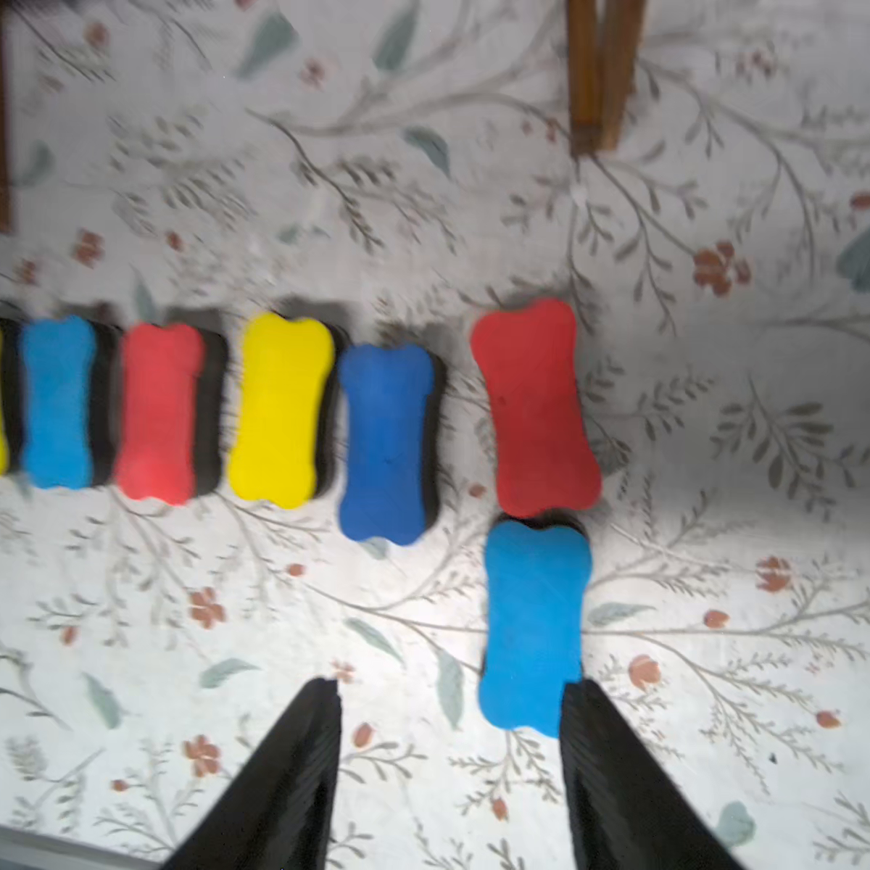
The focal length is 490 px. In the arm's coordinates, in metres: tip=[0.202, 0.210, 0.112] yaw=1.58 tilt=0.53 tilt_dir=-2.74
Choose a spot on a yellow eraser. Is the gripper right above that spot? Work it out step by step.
Yellow eraser: at (290, 349)
Going straight down, the gripper lands at: (507, 582)
Error right in the picture ≈ -0.085 m
Error up in the picture ≈ 0.082 m
Picture right, in the arm's axes = (cos(yaw), sin(yaw)) = (cos(1.58), sin(1.58)) = (-0.009, 1.000)
Picture up, in the arm's axes = (-sin(yaw), cos(yaw)) = (-1.000, -0.009)
Move = error right · picture right + error up · picture up = -0.085 · (-0.009, 1.000) + 0.082 · (-1.000, -0.009) = (-0.081, -0.086) m
Goal = tip + move = (0.202, 0.210) + (-0.081, -0.086) = (0.121, 0.124) m
Length of the move = √((-0.081)² + (-0.086)²) = 0.118 m
Lined up (within 0.02 m)? 0.118 ≥ 0.02, so no
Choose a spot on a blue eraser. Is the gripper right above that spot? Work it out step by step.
Blue eraser: at (536, 560)
Going straight down, the gripper lands at: (507, 582)
Error right in the picture ≈ 0.011 m
Error up in the picture ≈ 0.009 m
Picture right, in the arm's axes = (cos(yaw), sin(yaw)) = (cos(1.58), sin(1.58)) = (-0.009, 1.000)
Picture up, in the arm's axes = (-sin(yaw), cos(yaw)) = (-1.000, -0.009)
Move = error right · picture right + error up · picture up = 0.011 · (-0.009, 1.000) + 0.009 · (-1.000, -0.009) = (-0.009, 0.011) m
Goal = tip + move = (0.202, 0.210) + (-0.009, 0.011) = (0.193, 0.221) m
Length of the move = √((-0.009)² + 0.011²) = 0.014 m
Lined up (within 0.02 m)? 0.014 < 0.02, so yes
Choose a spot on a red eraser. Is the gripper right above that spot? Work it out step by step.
Red eraser: at (522, 342)
Going straight down, the gripper lands at: (507, 582)
Error right in the picture ≈ 0.006 m
Error up in the picture ≈ 0.081 m
Picture right, in the arm's axes = (cos(yaw), sin(yaw)) = (cos(1.58), sin(1.58)) = (-0.009, 1.000)
Picture up, in the arm's axes = (-sin(yaw), cos(yaw)) = (-1.000, -0.009)
Move = error right · picture right + error up · picture up = 0.006 · (-0.009, 1.000) + 0.081 · (-1.000, -0.009) = (-0.081, 0.005) m
Goal = tip + move = (0.202, 0.210) + (-0.081, 0.005) = (0.121, 0.215) m
Length of the move = √((-0.081)² + 0.005²) = 0.081 m
Lined up (within 0.02 m)? 0.081 ≥ 0.02, so no
